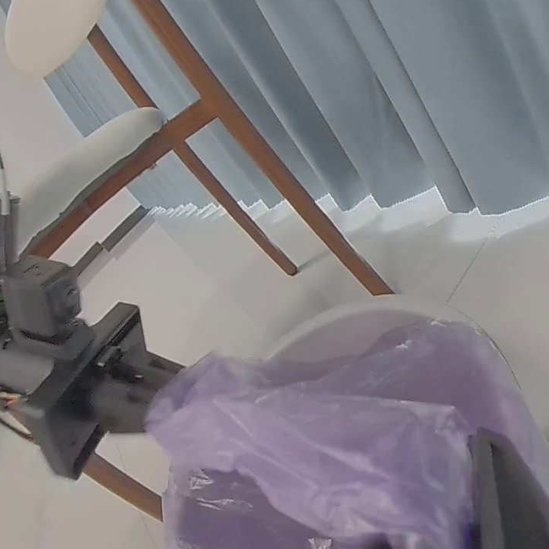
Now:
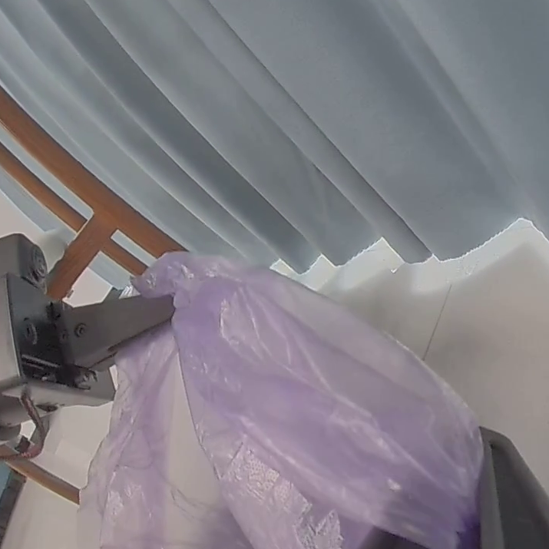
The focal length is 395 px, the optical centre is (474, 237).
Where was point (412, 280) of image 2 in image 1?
[452, 229]
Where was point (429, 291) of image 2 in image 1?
[465, 241]
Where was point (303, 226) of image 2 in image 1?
[361, 166]
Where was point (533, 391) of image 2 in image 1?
[547, 332]
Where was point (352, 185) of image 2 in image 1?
[422, 130]
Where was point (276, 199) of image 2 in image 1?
[343, 134]
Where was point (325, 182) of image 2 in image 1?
[391, 127]
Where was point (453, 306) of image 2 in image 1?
[486, 256]
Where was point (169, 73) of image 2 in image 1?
[276, 1]
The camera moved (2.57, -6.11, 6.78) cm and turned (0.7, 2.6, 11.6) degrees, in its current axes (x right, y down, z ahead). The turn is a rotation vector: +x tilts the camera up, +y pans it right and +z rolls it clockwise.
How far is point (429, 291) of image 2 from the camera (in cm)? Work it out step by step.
Same point in image 1: (465, 241)
Lens distortion: small
With the camera's turn undone = (465, 241) rotated by (-0.7, -2.6, -11.6) degrees = (449, 249)
Parallax in y = 249 - 291 = -42 px
Pixels from centre = 249 - 237 = 12 px
Depth = (focal length * move down - pixels from centre * move ahead) / parallax = (395 * (-6.11) - 12 * 6.78) / (-42) = (-2413.45 - 81.36) / (-42) = -2494.81 / (-42) = 59.4 cm
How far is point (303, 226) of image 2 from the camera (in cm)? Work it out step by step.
Same point in image 1: (361, 166)
Lens distortion: too large to triangulate
Estimated depth ~ 65.6 cm
